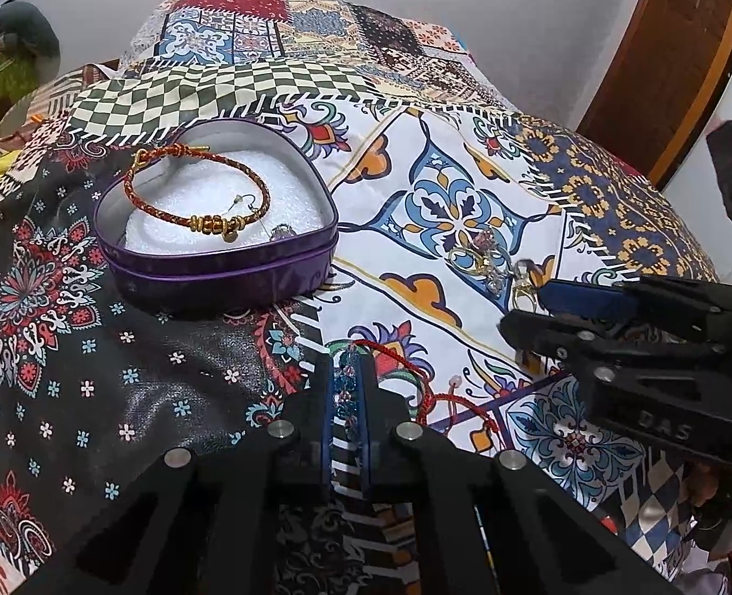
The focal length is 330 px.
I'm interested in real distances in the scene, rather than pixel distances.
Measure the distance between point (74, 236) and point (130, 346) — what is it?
0.273 feet

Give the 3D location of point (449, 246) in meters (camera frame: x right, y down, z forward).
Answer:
(0.047, -0.028, 0.180)

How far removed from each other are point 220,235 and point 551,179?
0.241 m

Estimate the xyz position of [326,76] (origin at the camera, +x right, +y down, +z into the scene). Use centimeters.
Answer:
(-2.9, -17.0, 21.5)

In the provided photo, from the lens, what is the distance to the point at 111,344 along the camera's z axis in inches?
3.85

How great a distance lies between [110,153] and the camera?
0.151 metres

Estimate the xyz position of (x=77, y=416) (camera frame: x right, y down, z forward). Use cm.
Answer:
(-10.0, 4.4, 7.8)

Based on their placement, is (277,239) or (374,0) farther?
(374,0)

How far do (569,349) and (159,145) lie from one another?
0.249 m

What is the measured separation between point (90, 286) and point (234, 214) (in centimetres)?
7.4

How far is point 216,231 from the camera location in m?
0.113

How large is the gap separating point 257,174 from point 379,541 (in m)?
0.156

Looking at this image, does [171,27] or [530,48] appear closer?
[171,27]

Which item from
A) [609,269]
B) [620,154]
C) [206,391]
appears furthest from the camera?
[620,154]

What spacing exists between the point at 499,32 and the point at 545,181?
5.542 feet

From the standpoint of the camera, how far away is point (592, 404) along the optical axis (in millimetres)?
86

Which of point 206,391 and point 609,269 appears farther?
point 609,269

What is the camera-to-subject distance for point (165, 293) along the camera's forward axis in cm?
10.7

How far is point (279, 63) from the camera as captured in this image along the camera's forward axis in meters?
0.228

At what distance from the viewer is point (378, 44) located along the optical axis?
0.516 metres

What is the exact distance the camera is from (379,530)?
88 mm

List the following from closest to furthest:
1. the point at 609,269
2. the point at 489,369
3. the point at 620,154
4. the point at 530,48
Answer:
1. the point at 489,369
2. the point at 609,269
3. the point at 530,48
4. the point at 620,154

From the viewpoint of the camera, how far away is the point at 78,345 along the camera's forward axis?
91 millimetres
